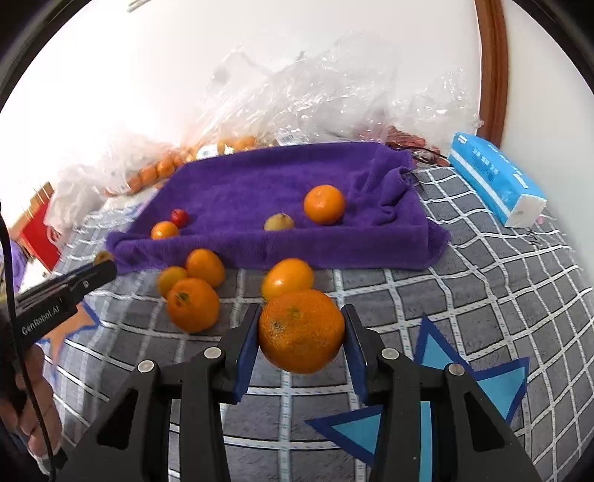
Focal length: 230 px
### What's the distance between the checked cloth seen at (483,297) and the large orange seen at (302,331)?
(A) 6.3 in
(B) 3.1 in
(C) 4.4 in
A

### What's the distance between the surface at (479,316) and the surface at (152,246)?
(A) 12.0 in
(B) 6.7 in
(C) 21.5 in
A

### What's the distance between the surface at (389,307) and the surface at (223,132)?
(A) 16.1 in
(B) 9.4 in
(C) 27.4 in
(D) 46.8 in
A

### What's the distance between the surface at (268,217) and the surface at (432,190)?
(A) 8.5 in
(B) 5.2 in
A

